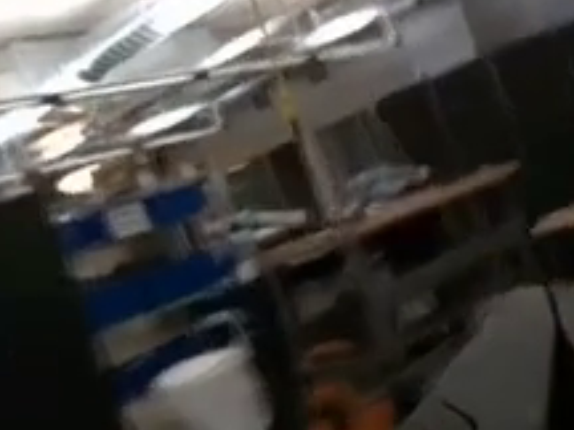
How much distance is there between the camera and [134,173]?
5.553 meters

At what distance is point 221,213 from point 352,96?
1190 millimetres

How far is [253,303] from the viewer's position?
4005 millimetres

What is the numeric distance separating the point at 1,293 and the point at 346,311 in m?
1.394

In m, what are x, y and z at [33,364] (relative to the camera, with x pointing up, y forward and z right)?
(-0.604, 3.827, -0.991)

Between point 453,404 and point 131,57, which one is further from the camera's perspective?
point 131,57

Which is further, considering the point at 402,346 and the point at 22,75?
the point at 22,75

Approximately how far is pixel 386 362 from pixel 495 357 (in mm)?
3257

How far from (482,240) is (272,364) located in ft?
3.793

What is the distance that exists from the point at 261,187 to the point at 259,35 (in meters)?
0.968

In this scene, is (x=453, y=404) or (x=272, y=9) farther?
(x=272, y=9)

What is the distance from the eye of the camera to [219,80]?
5574mm

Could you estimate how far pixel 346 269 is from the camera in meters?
3.870

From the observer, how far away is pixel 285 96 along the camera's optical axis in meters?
5.490

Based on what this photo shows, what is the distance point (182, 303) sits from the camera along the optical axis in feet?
15.080

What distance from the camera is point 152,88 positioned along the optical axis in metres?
5.604

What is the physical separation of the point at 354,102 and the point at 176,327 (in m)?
1.719

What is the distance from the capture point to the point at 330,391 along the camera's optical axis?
307.2cm

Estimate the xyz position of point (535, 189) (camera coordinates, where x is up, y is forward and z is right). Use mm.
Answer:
(134, 4525, 1339)

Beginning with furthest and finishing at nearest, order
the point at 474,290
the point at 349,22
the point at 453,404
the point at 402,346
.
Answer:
the point at 349,22 > the point at 474,290 > the point at 402,346 > the point at 453,404

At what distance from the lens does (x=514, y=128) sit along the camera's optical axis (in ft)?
15.113

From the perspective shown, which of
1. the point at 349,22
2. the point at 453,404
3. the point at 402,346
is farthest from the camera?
the point at 349,22

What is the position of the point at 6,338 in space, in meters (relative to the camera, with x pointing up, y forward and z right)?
(-0.492, 3.820, -1.089)
